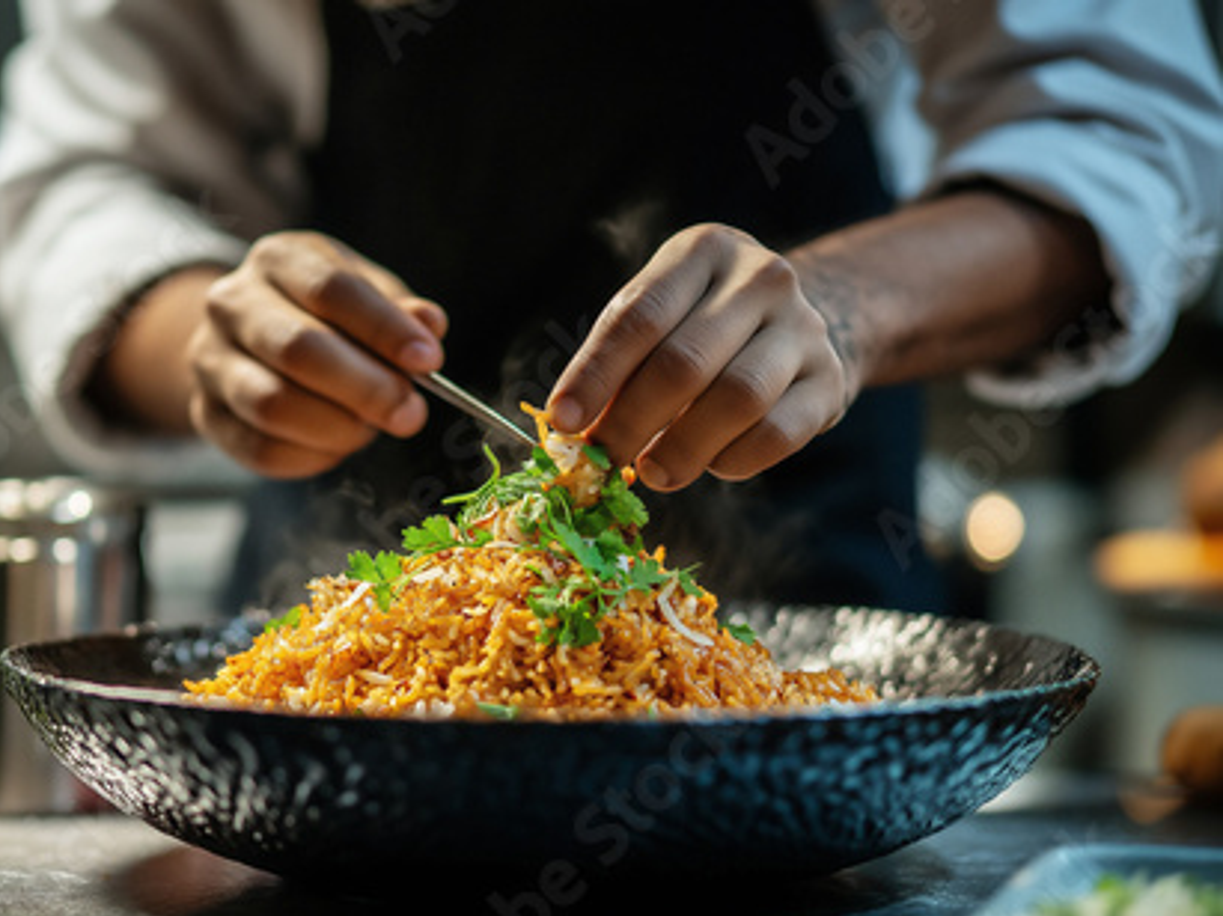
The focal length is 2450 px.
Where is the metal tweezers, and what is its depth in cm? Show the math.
Location: (471, 405)
Edges: (415, 376), (534, 444)
Size in pixels = √((534 − 415)² + (444 − 376)²) = 137 px
True size ≈ 5.2 cm
Distance = focal length × true size ÷ size in pixels = 2450 × 5.2 ÷ 137 = 93.0 cm
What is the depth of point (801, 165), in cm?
119.1
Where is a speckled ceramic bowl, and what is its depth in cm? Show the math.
Location: (563, 768)
Edges: (72, 768), (1081, 706)
Size in pixels = √((1081 − 72)² + (768 − 706)²) = 1011 px
True size ≈ 30.9 cm
Distance = focal length × true size ÷ size in pixels = 2450 × 30.9 ÷ 1011 = 74.9 cm
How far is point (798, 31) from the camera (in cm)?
119.1
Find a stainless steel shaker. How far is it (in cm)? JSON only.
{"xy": [25, 602], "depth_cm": 101.0}
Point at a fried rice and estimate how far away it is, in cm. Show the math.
Location: (507, 640)
Edges: (191, 682), (870, 688)
Size in pixels = √((870 − 191)² + (688 − 682)²) = 679 px
True size ≈ 23.6 cm
Distance = focal length × true size ÷ size in pixels = 2450 × 23.6 ÷ 679 = 85.2 cm
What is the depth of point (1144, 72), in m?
1.14
